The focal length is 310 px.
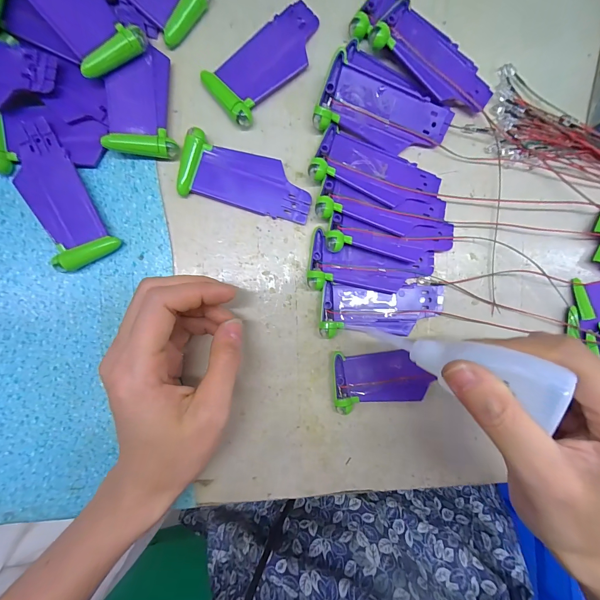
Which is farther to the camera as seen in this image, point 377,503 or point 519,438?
point 377,503

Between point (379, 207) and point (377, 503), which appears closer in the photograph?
point (379, 207)

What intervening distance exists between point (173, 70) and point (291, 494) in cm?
31.2

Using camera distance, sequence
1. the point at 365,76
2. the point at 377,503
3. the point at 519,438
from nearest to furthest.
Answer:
the point at 519,438
the point at 365,76
the point at 377,503

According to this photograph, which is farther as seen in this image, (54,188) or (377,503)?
(377,503)

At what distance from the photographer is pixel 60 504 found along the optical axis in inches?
8.51

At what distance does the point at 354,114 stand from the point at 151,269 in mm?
177

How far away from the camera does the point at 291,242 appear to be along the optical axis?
225 millimetres

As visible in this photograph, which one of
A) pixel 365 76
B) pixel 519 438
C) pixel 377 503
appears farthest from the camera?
pixel 377 503

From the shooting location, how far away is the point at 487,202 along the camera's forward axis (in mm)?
222

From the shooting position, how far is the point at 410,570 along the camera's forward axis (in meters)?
0.25

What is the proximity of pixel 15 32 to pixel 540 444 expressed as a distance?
36.5cm

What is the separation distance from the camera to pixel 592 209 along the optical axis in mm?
217

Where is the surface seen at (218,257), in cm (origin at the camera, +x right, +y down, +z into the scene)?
(-5.7, -2.9, 22.3)

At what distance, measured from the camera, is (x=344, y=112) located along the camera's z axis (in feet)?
0.70

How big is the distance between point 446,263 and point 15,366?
0.31 m

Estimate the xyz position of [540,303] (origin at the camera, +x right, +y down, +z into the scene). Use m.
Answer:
(0.184, 0.003, 0.224)

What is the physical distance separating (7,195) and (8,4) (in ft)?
0.37

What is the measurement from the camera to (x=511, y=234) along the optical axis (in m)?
0.22

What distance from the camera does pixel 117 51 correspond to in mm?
200

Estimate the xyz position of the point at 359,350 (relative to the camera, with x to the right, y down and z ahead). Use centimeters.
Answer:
(4.5, 3.8, 22.3)

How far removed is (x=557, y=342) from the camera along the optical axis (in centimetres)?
12.5

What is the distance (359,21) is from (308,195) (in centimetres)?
11.7
